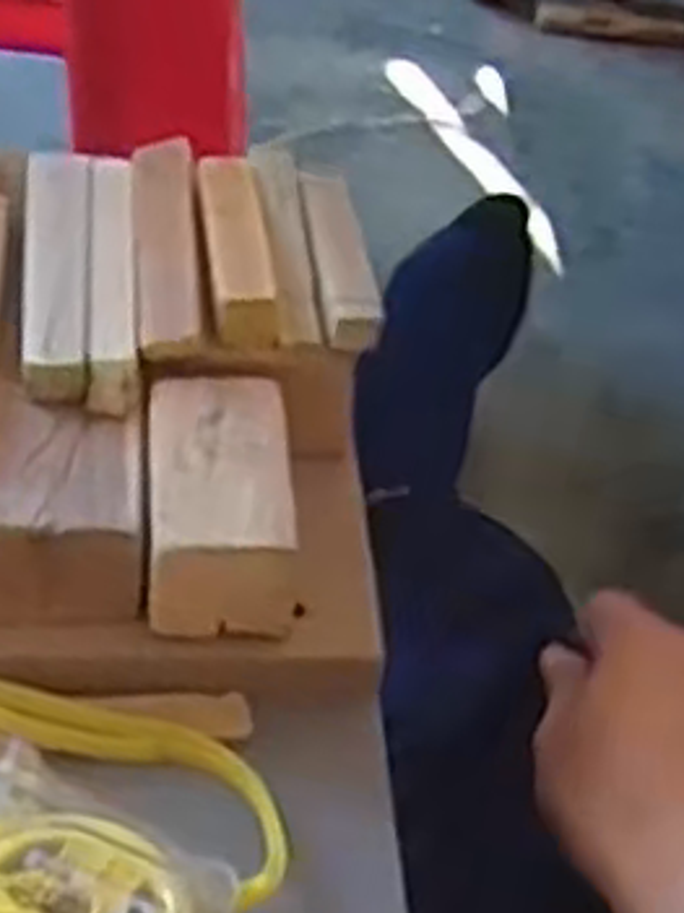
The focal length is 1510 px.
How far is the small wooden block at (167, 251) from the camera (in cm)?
43.9
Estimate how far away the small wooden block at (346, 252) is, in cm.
44.8
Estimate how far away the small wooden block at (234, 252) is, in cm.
43.8
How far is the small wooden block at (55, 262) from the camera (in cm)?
43.7
